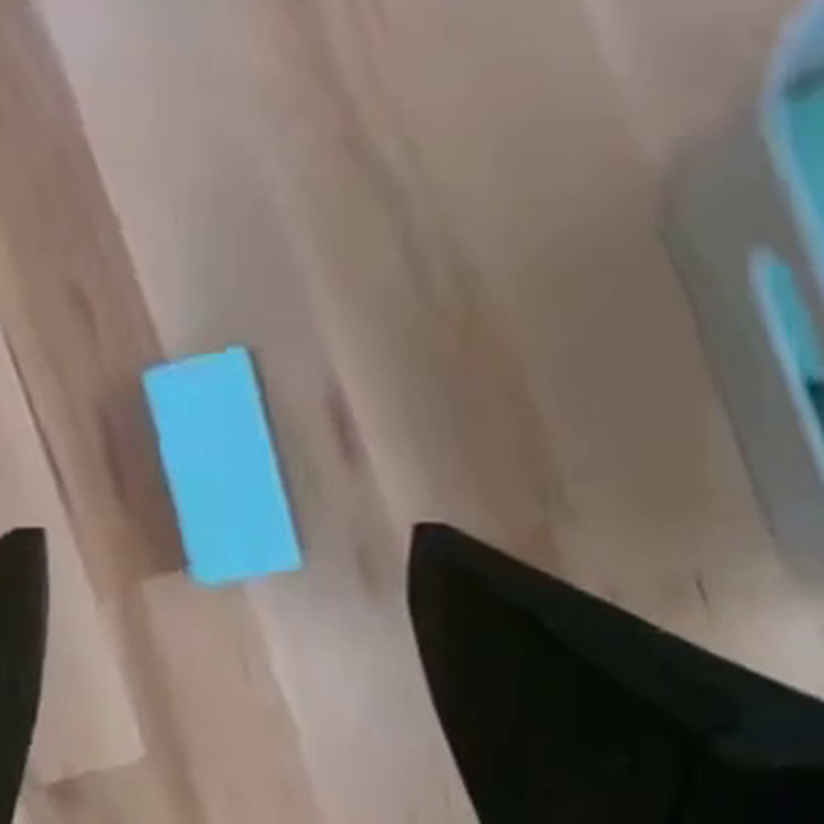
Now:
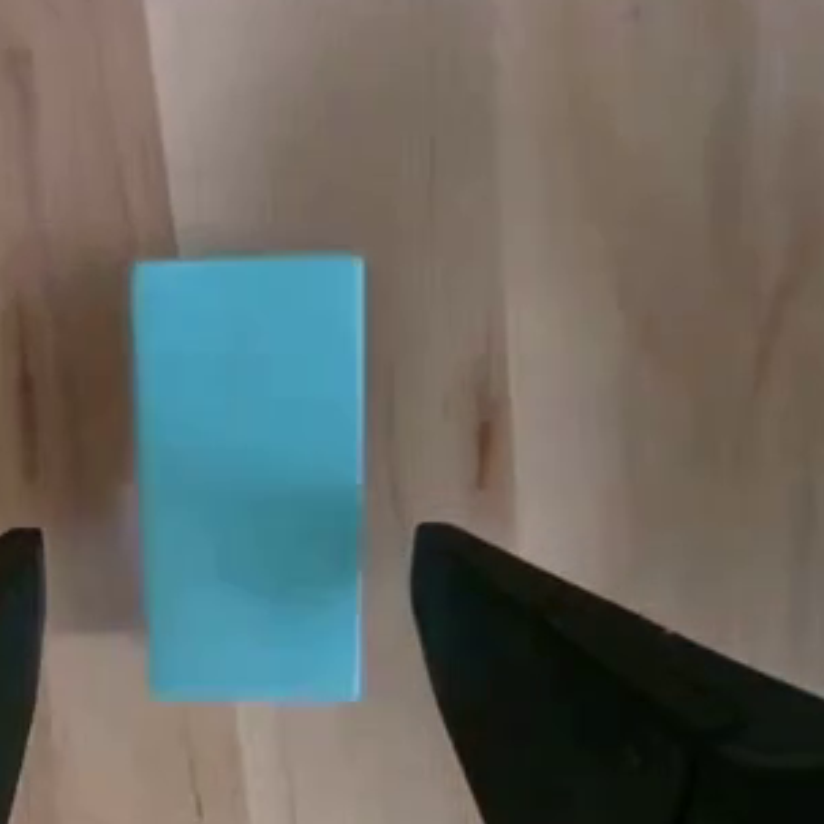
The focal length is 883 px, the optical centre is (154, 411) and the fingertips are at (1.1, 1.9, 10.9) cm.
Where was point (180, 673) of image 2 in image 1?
[206, 568]
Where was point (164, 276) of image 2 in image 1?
[157, 377]
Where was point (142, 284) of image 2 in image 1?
[148, 384]
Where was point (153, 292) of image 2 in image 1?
[154, 388]
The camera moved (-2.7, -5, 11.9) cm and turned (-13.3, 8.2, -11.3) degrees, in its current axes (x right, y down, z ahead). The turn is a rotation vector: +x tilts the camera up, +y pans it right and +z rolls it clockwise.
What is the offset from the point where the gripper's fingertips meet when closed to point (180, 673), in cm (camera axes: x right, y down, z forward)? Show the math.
Same point in image 1: (206, 568)
Lens distortion: small
Corrected for the turn = (206, 568) rotated by (13.3, -8.2, 11.3) degrees = (68, 357)
Shift in y = 357 - 673 = -316 px
Pixels from centre = 357 - 411 = -54 px
Depth = (focal length * move down - pixels from centre * move ahead) / shift = (883 * (-5) - (-54) * 11.9) / (-316) = (-4415 - (-642.6)) / (-316) = -3772.4 / (-316) = 11.9 cm
Right of the camera = (x - centre x) * depth / focal length = (180 - 154) * 11.9 / 883 = 0.4 cm
Down from the camera = (y - centre y) * depth / focal length = (673 - 411) * 11.9 / 883 = 3.5 cm
From the fingertips = (right, down, depth) - fingertips = (0.4, 3.5, 11.9) - (1.1, 1.9, 10.9) = (-0.7, 1.6, 1.0) cm
Is that point where the fingertips would close? no
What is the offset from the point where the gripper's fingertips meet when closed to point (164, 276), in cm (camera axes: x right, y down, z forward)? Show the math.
Same point in image 1: (157, 377)
Lens distortion: small
Corrected for the turn = (157, 377) rotated by (13.3, -8.2, 11.3) degrees = (56, 154)
Shift in y = 154 - 276 = -122 px
Pixels from centre = 154 - 411 = -257 px
Depth = (focal length * move down - pixels from centre * move ahead) / shift = (883 * (-5) - (-257) * 11.9) / (-122) = (-4415 - (-3058.3)) / (-122) = -1356.7 / (-122) = 11.1 cm
Right of the camera = (x - centre x) * depth / focal length = (164 - 154) * 11.1 / 883 = 0.1 cm
Down from the camera = (y - centre y) * depth / focal length = (276 - 411) * 11.1 / 883 = -1.7 cm
From the fingertips = (right, down, depth) - fingertips = (0.1, -1.7, 11.1) - (1.1, 1.9, 10.9) = (-1.0, -3.6, 0.2) cm
Is that point where the fingertips would close? no
